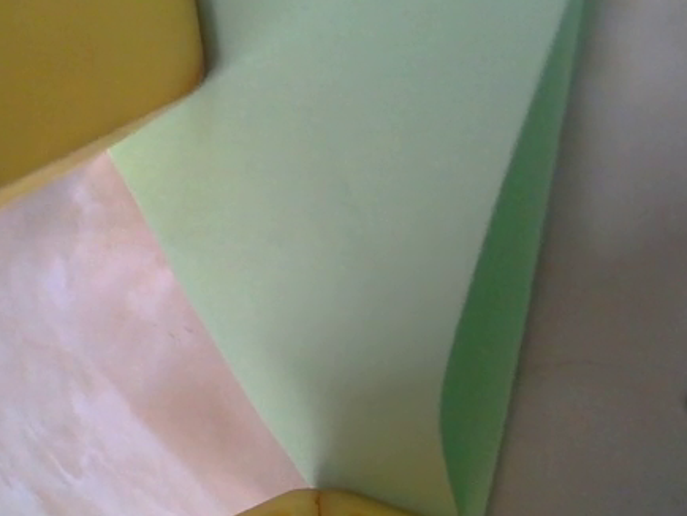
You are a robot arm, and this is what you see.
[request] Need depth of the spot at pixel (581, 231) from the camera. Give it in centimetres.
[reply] Somewhere near 6.2 centimetres.
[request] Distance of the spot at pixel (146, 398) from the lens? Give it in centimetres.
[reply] The spot at pixel (146, 398) sits about 11.0 centimetres away.
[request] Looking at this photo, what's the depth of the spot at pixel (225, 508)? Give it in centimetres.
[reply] 10.6 centimetres or so.
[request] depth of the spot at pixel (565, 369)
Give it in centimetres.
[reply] Somewhere near 6.6 centimetres.
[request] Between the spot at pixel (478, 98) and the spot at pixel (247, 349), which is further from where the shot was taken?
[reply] The spot at pixel (247, 349) sits farther back.
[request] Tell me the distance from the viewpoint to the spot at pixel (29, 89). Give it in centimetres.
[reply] Roughly 6.0 centimetres from the viewpoint.
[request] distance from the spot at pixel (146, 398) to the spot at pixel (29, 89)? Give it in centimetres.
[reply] That's roughly 6.5 centimetres.
